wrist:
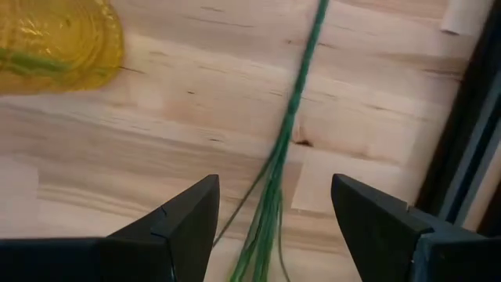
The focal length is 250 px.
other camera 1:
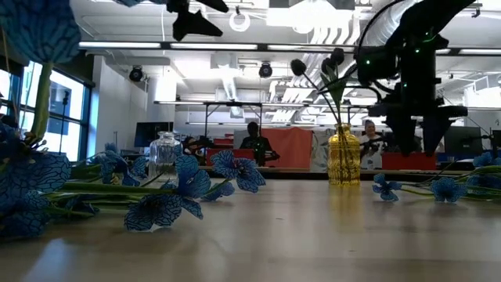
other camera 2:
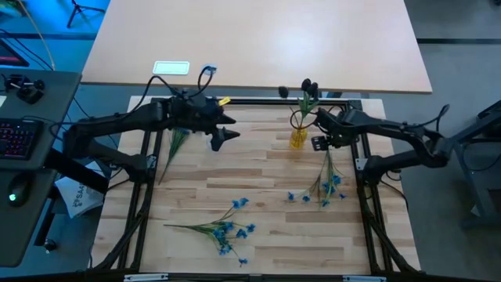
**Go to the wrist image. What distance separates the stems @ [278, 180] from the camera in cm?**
Roughly 17 cm.

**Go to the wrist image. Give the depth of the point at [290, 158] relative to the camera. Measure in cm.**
About 17 cm from the camera.

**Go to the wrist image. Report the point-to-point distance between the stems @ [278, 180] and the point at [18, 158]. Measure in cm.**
Roughly 17 cm.

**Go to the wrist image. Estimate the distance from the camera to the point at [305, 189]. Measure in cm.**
18 cm or so.

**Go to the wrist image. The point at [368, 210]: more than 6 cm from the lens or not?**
yes

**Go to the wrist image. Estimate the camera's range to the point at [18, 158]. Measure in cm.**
16 cm from the camera.

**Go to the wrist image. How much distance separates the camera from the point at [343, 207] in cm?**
It's about 9 cm away.

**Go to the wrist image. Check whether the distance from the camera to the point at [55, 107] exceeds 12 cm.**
yes

